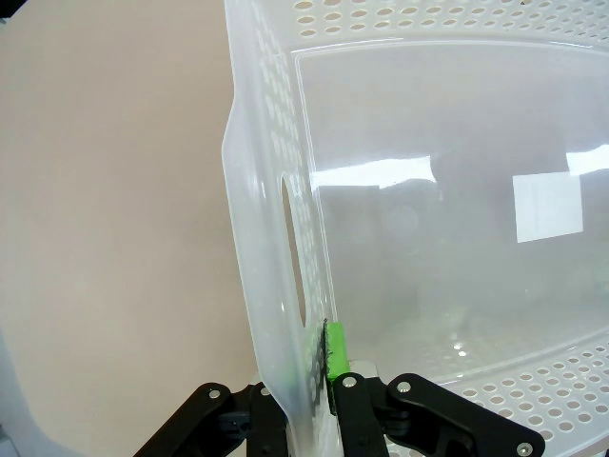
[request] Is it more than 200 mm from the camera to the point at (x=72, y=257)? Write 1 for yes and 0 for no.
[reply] 1
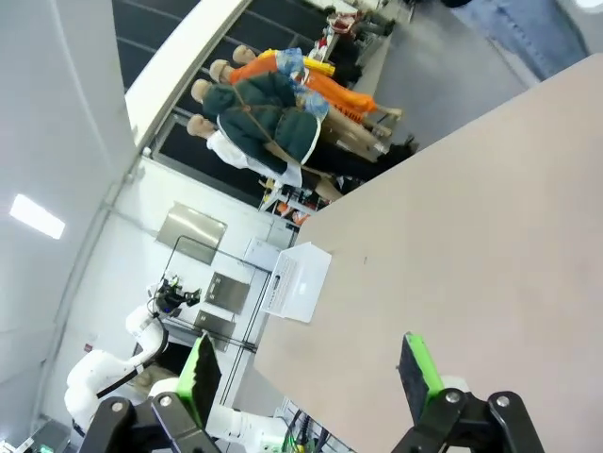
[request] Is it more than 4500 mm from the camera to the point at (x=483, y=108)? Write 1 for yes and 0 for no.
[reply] 0
